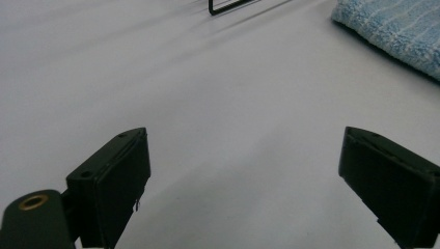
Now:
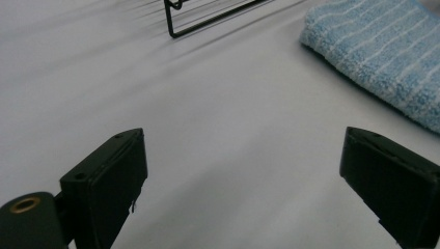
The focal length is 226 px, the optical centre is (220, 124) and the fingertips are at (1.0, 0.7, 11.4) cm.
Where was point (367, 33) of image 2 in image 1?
[400, 8]
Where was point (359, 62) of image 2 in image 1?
[394, 33]
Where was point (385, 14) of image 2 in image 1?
out of view
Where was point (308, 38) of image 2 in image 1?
[342, 13]
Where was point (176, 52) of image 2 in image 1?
[215, 28]
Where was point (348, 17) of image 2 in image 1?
out of view
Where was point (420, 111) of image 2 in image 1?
out of view
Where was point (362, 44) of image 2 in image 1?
[396, 16]
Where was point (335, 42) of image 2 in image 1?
[370, 14]
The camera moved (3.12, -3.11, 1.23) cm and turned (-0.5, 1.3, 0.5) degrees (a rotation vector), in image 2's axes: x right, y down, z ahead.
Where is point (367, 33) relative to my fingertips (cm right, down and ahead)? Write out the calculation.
In image 1: (400, 8)
Lens distortion: small
Without the rotation = (400, 8) rotated by (0.5, -1.3, -0.5) degrees = (392, 6)
Shift in y = 6 − 33 = -27 px
Pixels from centre = 6 − 124 = -118 px
Depth = (focal length × move down − pixels from centre × move ahead) ÷ shift = (226 × (-3.11) − (-118) × 1.23) ÷ (-27) = (-702.86 − (-145.14)) ÷ (-27) = -557.72 ÷ (-27) = 20.7 cm
Right of the camera ≈ 13.7 cm
Down from the camera ≈ -8.4 cm
Offset = (right, down, depth) − fingertips = (13.7, -8.4, 20.7) − (1.0, 0.7, 11.4) = (12.7, -9.1, 9.3) cm
Between the fingers? no
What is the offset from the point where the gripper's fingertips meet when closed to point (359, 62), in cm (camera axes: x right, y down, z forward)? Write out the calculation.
In image 1: (394, 33)
Lens distortion: small
Without the rotation = (394, 33) rotated by (0.5, -1.3, -0.5) degrees = (386, 31)
Shift in y = 31 − 62 = -31 px
Pixels from centre = 31 − 124 = -93 px
Depth = (focal length × move down − pixels from centre × move ahead) ÷ shift = (226 × (-3.11) − (-93) × 1.23) ÷ (-31) = (-702.86 − (-114.39)) ÷ (-31) = -588.47 ÷ (-31) = 19.0 cm
Right of the camera = (x − centre x) × depth ÷ focal length = (359 − 220) × 19.0 ÷ 226 = 11.7 cm
Down from the camera = (y − centre y) × depth ÷ focal length = (62 − 124) × 19.0 ÷ 226 = -5.2 cm
Offset = (right, down, depth) − fingertips = (11.7, -5.2, 19.0) − (1.0, 0.7, 11.4) = (10.7, -5.9, 7.6) cm
Between the fingers? no
